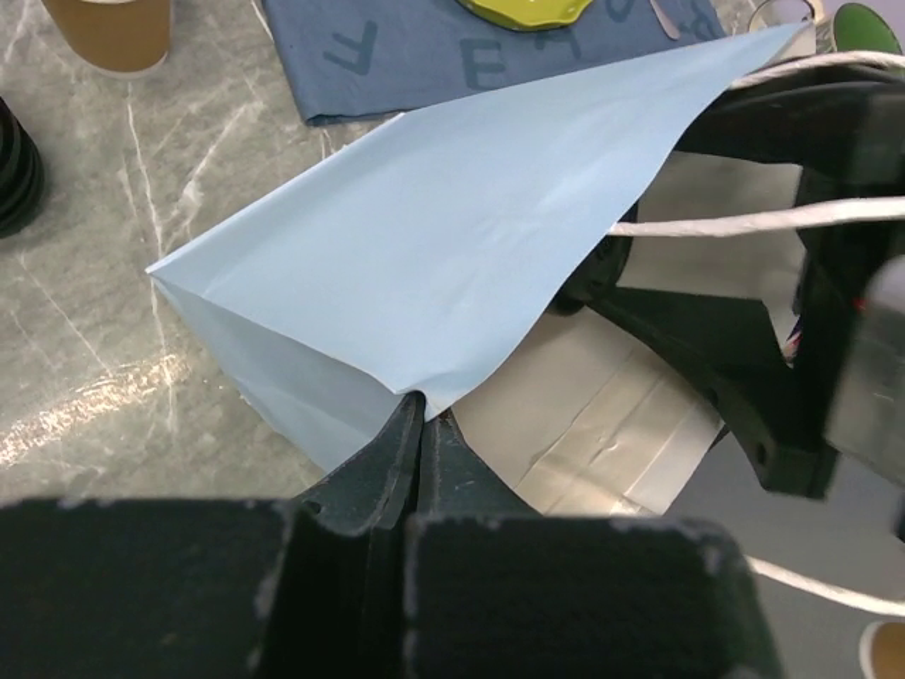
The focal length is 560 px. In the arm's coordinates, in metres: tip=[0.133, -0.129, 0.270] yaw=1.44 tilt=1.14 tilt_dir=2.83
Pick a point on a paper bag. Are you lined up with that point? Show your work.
Paper bag: at (423, 239)
Spot straight below the gripper: (307, 445)
Gap right in the image ≈ 0.002 m
Gap up in the image ≈ 0.055 m
Image right, in the arm's axes = (cos(yaw), sin(yaw)) = (cos(1.44), sin(1.44)) = (0.130, 0.991)
Image up, in the arm's axes = (-sin(yaw), cos(yaw)) = (-0.991, 0.130)
Move = gap right × image right + gap up × image up = 0.002 × (0.130, 0.991) + 0.055 × (-0.991, 0.130) = (-0.054, 0.009) m
New position = tip + move = (0.133, -0.129) + (-0.054, 0.009) = (0.079, -0.120) m
Length of the move = √((-0.054)² + 0.009²) = 0.055 m
Lined up (within 0.02 m)? 0.055 ≥ 0.02, so no
